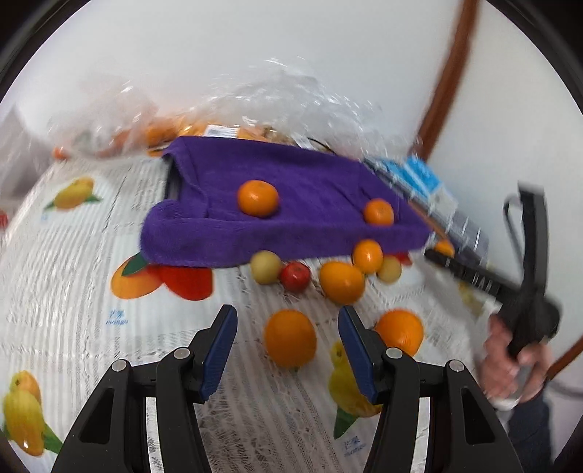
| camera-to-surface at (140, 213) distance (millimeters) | 183 |
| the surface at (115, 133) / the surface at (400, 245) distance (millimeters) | 388 |
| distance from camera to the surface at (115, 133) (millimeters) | 190 |
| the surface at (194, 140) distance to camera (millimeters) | 262 |
